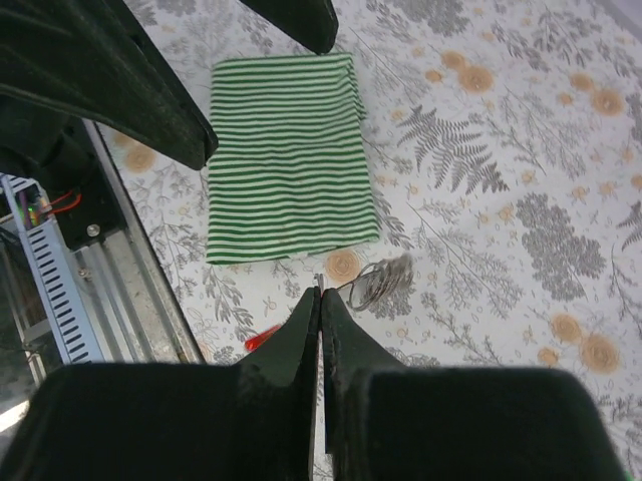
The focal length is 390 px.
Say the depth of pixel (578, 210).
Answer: roughly 0.463 meters
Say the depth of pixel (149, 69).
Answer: roughly 0.084 meters
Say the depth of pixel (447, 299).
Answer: roughly 0.434 meters
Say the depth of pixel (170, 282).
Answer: roughly 0.445 meters
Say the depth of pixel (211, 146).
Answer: roughly 0.097 meters
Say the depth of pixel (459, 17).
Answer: roughly 0.555 meters
